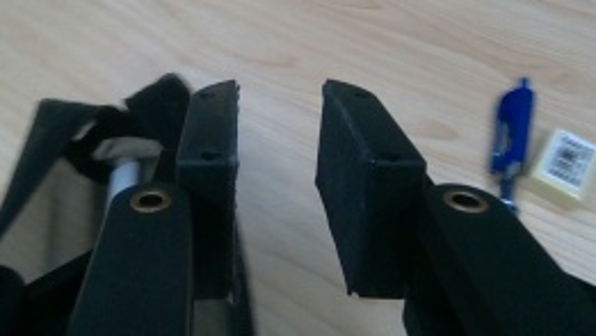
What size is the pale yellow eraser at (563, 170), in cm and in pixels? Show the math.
True size ≈ 3.2 cm
Edge pixels: (549, 200), (580, 138)
Size in pixels = √((580 − 549)² + (200 − 138)²) = 69 px
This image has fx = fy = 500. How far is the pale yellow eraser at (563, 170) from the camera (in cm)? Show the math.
Depth = focal length × true size ÷ size in pixels = 500 × 3.2 ÷ 69 = 23.2 cm
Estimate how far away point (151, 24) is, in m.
0.304
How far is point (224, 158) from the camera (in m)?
0.077
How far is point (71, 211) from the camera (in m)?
0.239
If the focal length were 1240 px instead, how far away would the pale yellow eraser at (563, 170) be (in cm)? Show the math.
Depth = focal length × true size ÷ size in pixels = 1240 × 3.2 ÷ 69 = 57.5 cm
